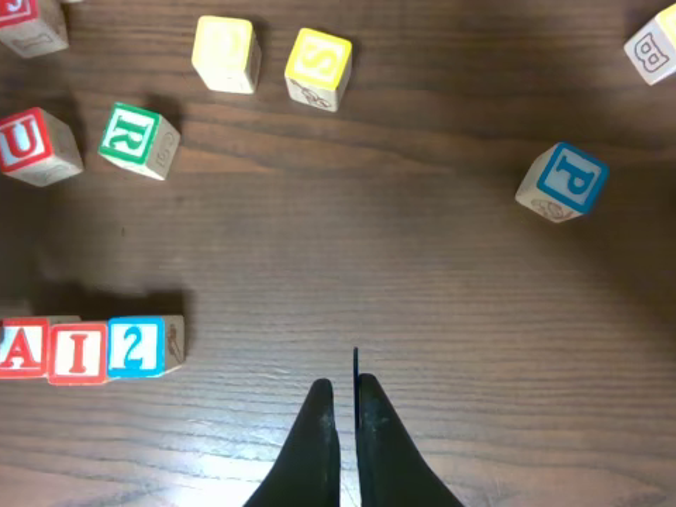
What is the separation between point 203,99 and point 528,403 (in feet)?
0.849

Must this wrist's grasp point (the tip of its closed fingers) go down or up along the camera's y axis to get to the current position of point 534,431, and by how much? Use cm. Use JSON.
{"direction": "down", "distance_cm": 6.4}

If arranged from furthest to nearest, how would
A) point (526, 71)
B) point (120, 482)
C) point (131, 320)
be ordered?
point (526, 71) → point (120, 482) → point (131, 320)

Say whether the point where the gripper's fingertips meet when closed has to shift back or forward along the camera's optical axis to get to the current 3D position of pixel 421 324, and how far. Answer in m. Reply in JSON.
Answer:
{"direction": "forward", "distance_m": 0.165}

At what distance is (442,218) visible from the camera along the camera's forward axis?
266 millimetres

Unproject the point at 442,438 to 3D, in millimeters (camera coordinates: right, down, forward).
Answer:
(58, 103, 253)

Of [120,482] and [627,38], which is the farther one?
[627,38]

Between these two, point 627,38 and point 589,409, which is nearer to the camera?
point 589,409

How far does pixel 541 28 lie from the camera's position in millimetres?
277

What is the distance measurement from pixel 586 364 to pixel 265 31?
0.892 ft

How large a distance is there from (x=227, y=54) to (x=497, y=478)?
275 millimetres

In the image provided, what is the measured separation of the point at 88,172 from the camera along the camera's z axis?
27.2 centimetres

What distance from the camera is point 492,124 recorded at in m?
0.271

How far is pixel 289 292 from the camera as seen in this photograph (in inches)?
10.34

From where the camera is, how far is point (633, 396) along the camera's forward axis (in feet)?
0.834

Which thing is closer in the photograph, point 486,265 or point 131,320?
point 131,320

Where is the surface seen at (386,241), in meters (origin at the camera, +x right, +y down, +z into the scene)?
(0.028, -0.007, 0.265)

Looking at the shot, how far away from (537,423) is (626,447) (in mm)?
50

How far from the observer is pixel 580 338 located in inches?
10.15

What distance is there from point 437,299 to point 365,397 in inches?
7.34

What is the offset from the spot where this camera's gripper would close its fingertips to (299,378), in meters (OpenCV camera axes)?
(-0.021, 0.036, 0.163)

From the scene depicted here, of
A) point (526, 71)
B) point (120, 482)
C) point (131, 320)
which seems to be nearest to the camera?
point (131, 320)

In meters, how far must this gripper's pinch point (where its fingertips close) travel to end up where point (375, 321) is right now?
0.167

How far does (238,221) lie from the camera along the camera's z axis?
26.7 centimetres

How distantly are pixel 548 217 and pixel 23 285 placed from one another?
12.14 inches

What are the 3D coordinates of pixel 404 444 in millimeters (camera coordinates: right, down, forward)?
(10, 27, 66)

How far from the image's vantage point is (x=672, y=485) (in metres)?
0.249
